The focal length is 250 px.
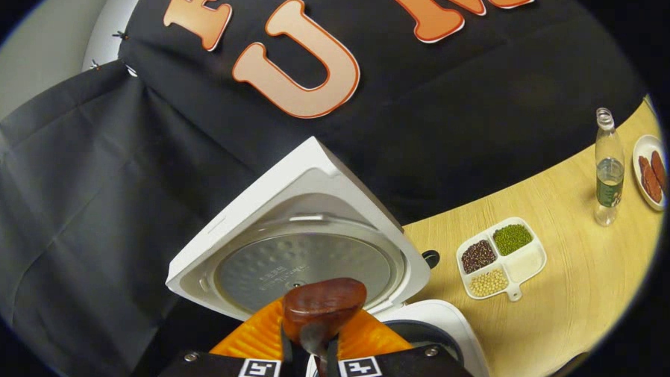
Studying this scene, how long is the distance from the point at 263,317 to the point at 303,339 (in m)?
0.029

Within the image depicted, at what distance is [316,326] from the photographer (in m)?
0.080

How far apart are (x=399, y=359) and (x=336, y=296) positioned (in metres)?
0.039

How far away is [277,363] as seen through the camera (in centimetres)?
6.2

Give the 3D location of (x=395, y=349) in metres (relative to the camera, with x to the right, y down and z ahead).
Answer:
(0.027, 0.073, 0.075)

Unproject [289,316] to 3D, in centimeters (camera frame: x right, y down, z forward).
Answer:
(-1.7, 5.8, 8.2)

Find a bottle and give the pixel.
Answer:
(608, 167)

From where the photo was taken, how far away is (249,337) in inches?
3.18

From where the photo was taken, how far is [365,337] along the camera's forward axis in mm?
85

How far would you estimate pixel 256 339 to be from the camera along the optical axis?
8.0 centimetres

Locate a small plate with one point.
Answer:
(650, 171)

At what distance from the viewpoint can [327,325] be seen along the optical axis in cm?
8.1

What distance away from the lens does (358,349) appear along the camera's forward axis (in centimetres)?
7.6

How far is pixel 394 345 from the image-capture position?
3.07 inches

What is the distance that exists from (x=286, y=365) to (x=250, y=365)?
13mm
